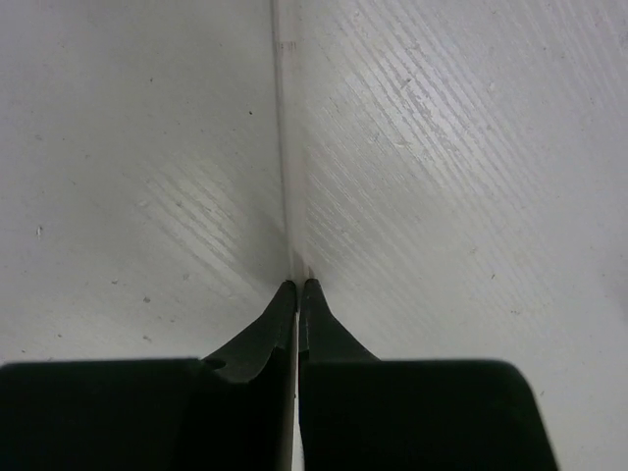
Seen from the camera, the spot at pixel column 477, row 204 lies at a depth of 13.9 centimeters.
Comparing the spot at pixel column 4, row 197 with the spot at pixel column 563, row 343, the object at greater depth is the spot at pixel column 563, row 343.
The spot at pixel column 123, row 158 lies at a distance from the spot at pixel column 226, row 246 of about 4.4 centimeters.
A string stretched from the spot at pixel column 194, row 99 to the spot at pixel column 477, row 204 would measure 10.1 centimeters.
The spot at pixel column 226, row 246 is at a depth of 14.0 centimeters.
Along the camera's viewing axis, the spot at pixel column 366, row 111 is 12.1 centimeters out.
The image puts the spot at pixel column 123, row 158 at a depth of 12.3 centimeters.
